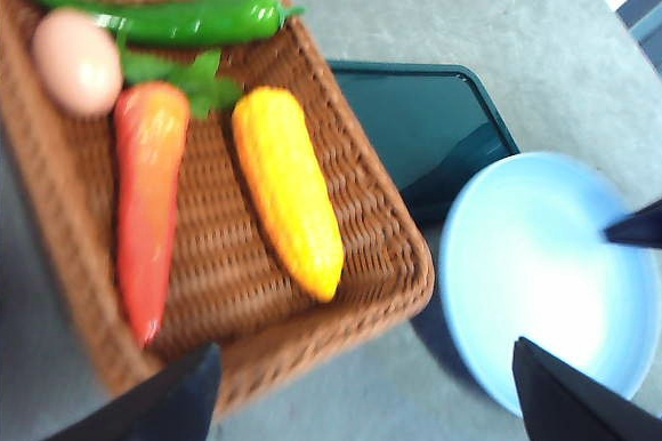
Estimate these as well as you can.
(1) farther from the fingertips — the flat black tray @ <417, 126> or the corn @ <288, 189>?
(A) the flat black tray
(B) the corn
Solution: (A) the flat black tray
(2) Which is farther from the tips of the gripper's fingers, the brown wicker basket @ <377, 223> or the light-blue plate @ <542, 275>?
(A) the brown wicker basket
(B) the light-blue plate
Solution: (B) the light-blue plate
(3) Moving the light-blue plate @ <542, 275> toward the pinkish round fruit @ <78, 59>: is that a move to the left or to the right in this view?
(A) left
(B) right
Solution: (A) left
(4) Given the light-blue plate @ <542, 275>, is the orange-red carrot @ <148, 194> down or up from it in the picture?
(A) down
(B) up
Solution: (B) up
